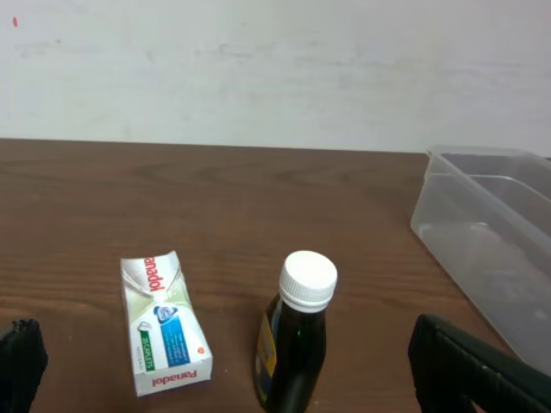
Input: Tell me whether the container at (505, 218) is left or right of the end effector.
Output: Right
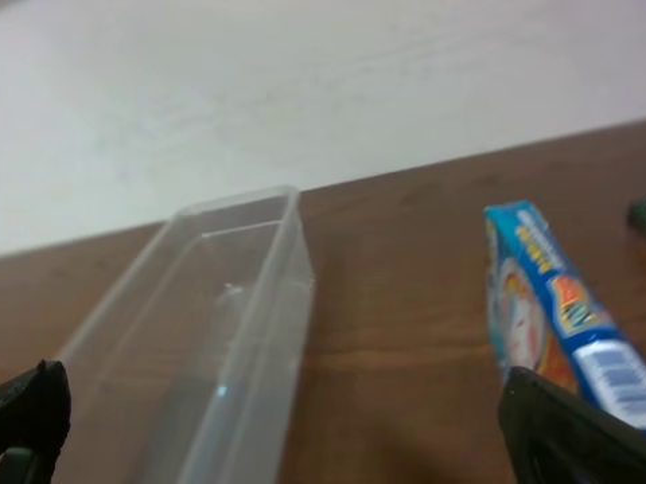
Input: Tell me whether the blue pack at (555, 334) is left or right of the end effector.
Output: Right
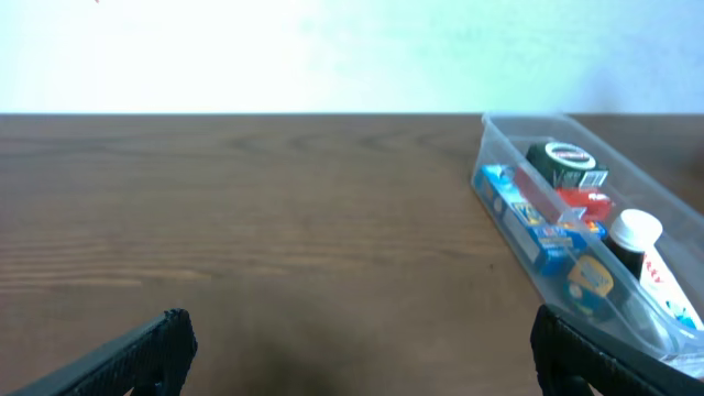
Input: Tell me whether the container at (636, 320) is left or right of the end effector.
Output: Right
